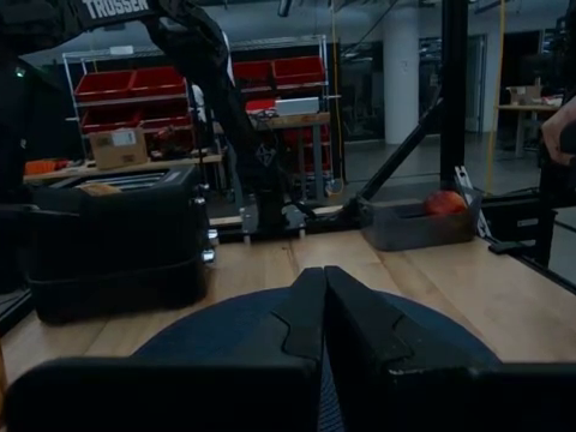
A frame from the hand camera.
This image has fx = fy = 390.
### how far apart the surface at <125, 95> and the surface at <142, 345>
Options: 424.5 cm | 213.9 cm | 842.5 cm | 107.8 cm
424.5 cm

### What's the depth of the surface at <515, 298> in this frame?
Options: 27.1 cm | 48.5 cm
48.5 cm

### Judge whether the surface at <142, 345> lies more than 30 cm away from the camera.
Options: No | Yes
Yes

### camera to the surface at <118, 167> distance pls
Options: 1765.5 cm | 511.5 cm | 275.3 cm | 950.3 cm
275.3 cm

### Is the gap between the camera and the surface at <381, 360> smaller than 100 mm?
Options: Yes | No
Yes

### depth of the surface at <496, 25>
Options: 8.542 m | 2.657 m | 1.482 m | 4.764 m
4.764 m

